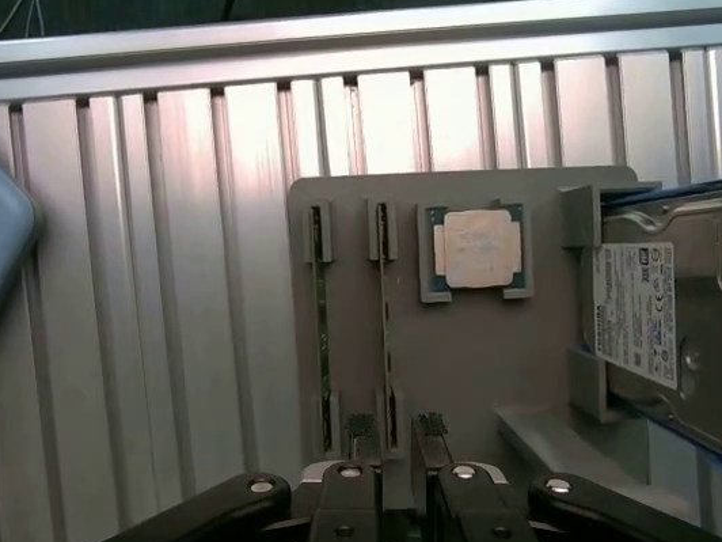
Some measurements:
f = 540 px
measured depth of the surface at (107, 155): 12.4 inches
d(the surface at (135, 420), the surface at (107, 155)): 6.3 inches
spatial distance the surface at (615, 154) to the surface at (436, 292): 5.6 inches
